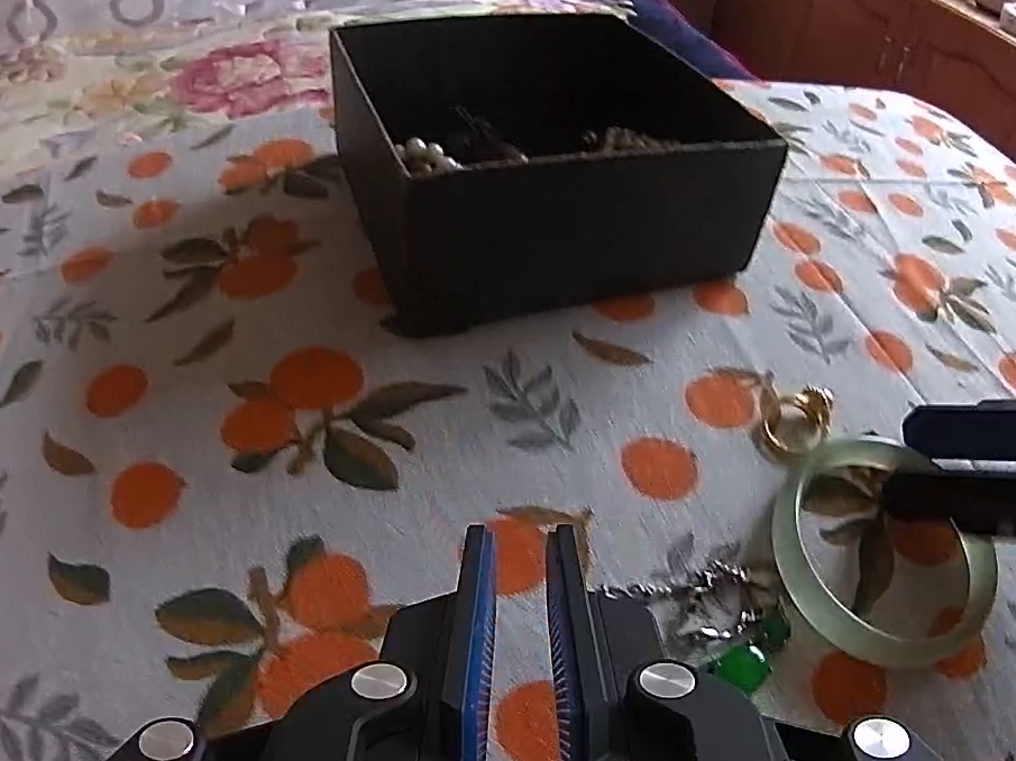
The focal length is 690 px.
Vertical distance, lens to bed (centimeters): 14
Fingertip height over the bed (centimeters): 3
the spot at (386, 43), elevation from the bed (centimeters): 5
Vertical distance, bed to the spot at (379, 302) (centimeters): 0
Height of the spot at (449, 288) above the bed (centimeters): 2
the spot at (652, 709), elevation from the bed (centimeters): 7
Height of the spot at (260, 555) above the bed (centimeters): 0
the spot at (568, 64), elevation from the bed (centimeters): 4
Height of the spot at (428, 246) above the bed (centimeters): 3
